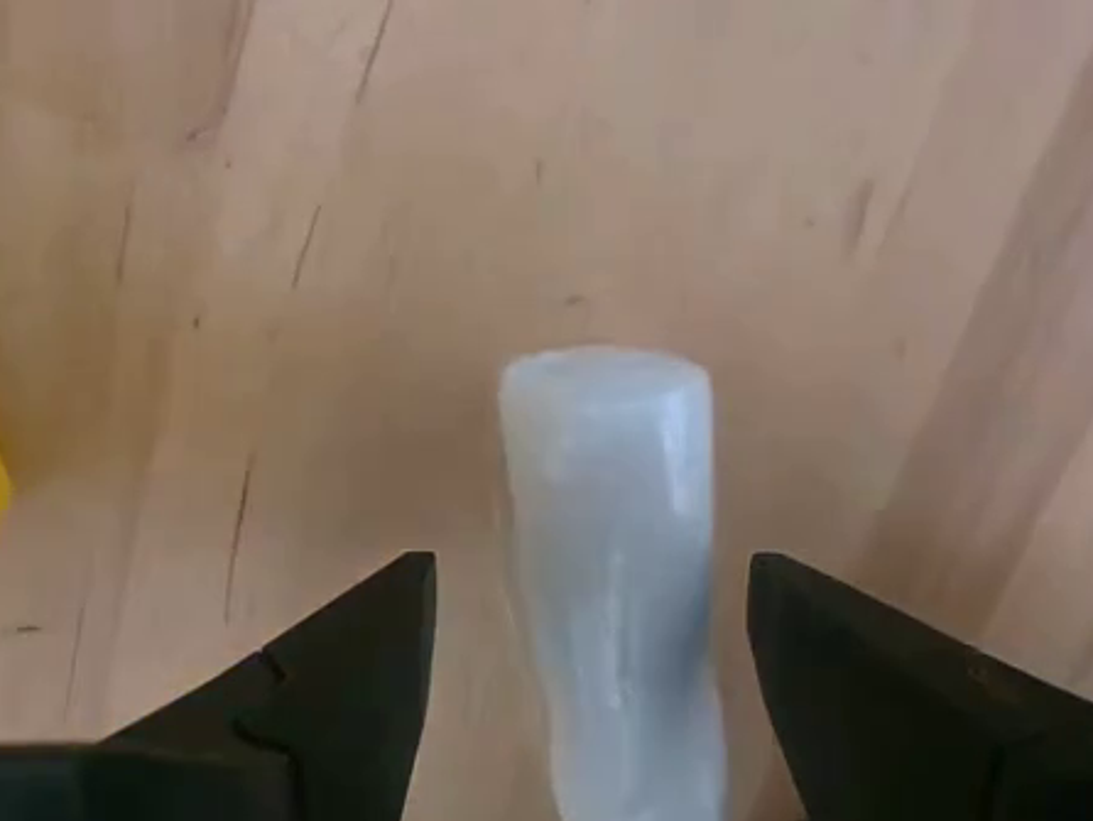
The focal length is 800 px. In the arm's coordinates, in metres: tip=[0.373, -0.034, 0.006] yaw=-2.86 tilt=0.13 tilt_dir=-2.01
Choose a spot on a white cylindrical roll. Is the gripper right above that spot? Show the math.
White cylindrical roll: at (604, 408)
Where the gripper would land: (608, 581)
Offset right in the picture ≈ -0.003 m
Offset up in the picture ≈ 0.027 m
Picture right, in the arm's axes = (cos(yaw), sin(yaw)) = (cos(-2.86), sin(-2.86)) = (-0.961, -0.278)
Picture up, in the arm's axes = (-sin(yaw), cos(yaw)) = (0.278, -0.961)
Move = offset right × picture right + offset up × picture up = -0.003 × (-0.961, -0.278) + 0.027 × (0.278, -0.961) = (0.010, -0.025) m
New position = tip + move = (0.373, -0.034) + (0.010, -0.025) = (0.383, -0.059) m
Distance to move = √(0.010² + (-0.025)²) = 0.027 m
Lined up (within 0.02 m)? 0.027 ≥ 0.02, so no
